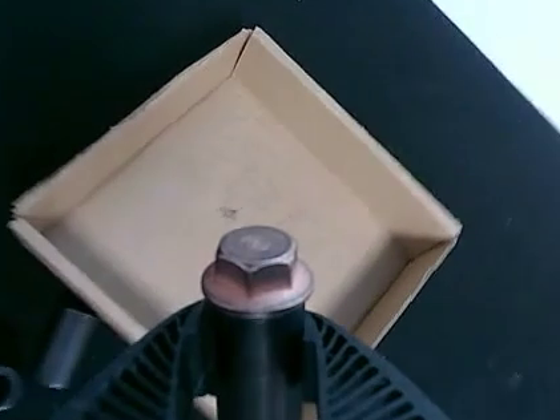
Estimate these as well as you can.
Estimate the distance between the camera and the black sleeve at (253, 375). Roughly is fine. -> 12 cm
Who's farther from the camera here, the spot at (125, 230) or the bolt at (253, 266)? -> the spot at (125, 230)
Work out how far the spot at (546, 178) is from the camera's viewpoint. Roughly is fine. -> 39 cm
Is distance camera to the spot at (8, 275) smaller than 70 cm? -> yes
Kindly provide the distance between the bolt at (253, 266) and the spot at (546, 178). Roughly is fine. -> 33 cm
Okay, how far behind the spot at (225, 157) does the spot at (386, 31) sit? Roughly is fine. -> 6 cm
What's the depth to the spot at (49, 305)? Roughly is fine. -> 29 cm
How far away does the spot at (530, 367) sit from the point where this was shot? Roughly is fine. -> 35 cm
